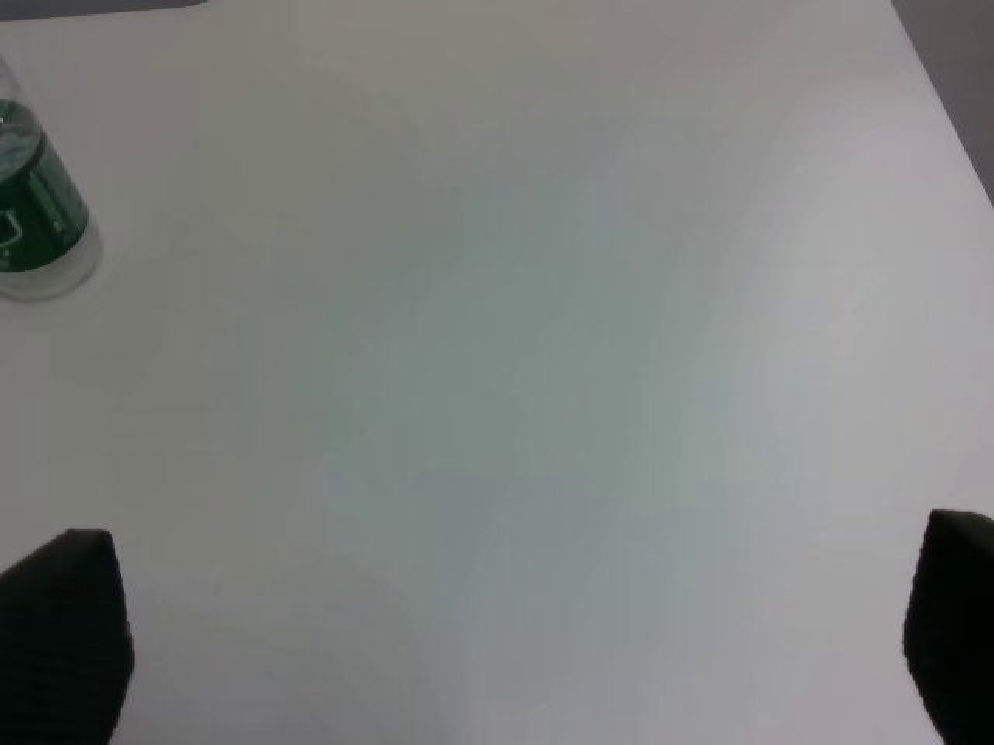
does the tool need to go right to center on the bottle located at [50, 236]
(1) No
(2) Yes
-> (1) No
Going 39 cm along the direction the fingers point: short of the bottle located at [50, 236] still?
(1) Yes
(2) No
-> (2) No
